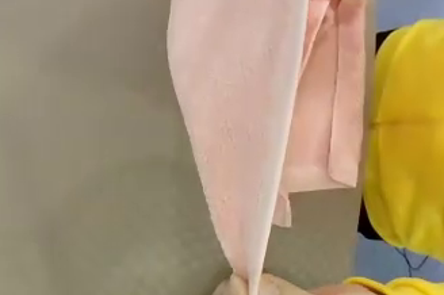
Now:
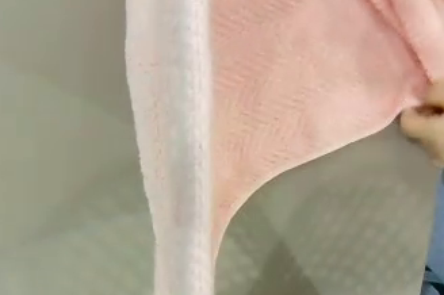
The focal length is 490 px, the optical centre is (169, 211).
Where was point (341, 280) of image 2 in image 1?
[286, 268]
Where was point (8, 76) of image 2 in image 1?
[44, 86]
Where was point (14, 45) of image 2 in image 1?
[51, 62]
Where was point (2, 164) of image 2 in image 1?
[31, 154]
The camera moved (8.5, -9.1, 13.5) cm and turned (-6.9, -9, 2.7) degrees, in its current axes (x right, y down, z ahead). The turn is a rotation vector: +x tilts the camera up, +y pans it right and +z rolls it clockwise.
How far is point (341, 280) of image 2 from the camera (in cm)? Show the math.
Match in image 1: (286, 268)
Lens distortion: too large to triangulate
Depth ≈ 54.4 cm
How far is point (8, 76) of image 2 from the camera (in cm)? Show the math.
Match in image 1: (44, 86)
Lens distortion: too large to triangulate
Depth ≈ 45.2 cm
